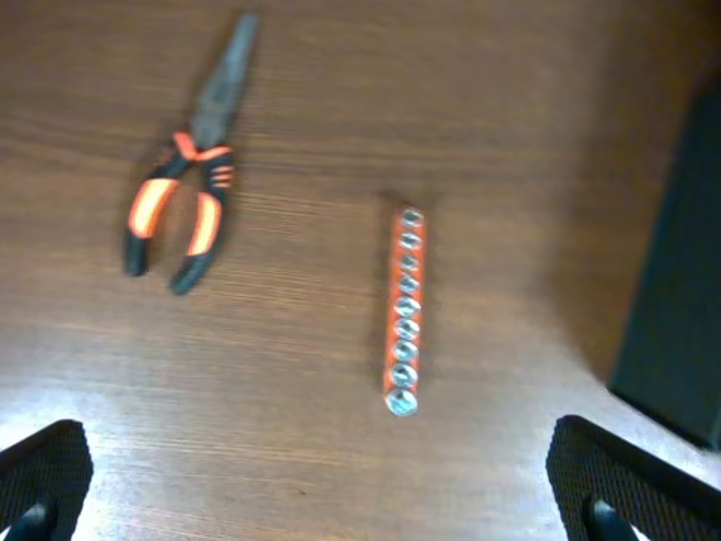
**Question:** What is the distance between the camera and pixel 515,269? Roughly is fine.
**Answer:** 30 centimeters, roughly.

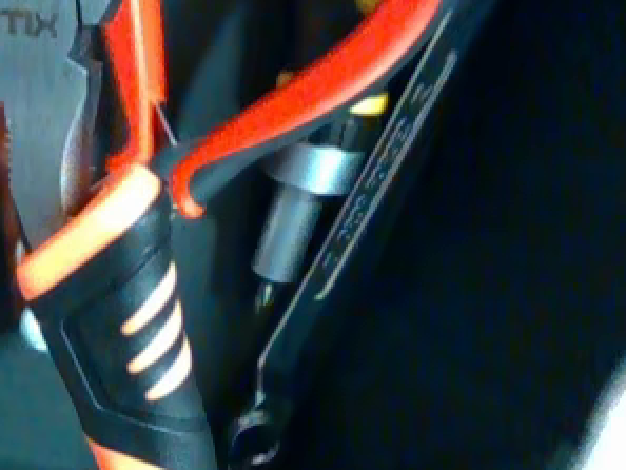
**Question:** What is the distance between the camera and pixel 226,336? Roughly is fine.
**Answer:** 18 centimeters, roughly.

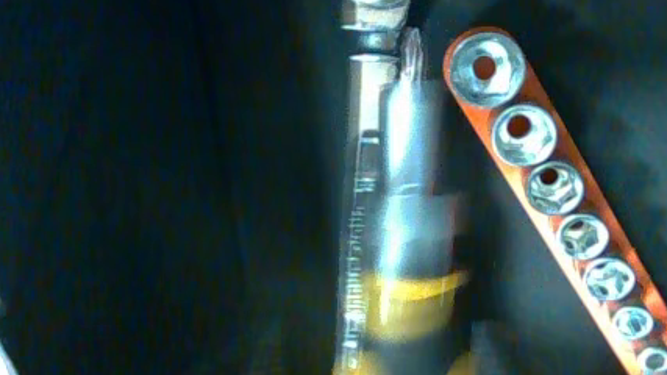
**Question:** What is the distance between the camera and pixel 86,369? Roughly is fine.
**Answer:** 9 centimeters, roughly.

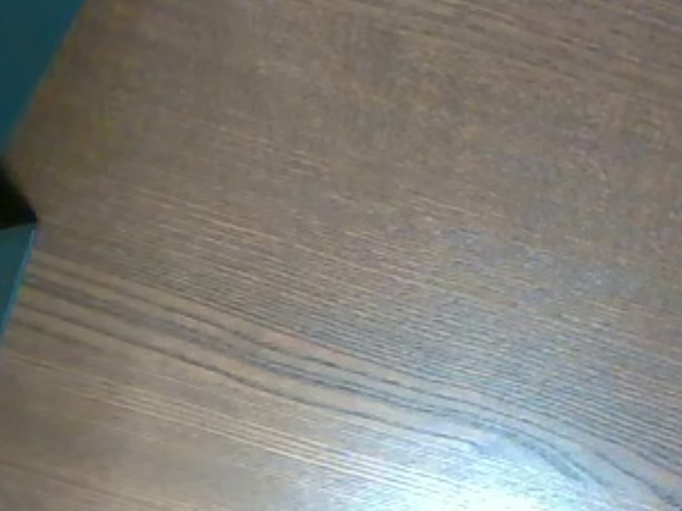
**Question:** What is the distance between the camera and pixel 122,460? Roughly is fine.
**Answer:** 34 centimeters, roughly.

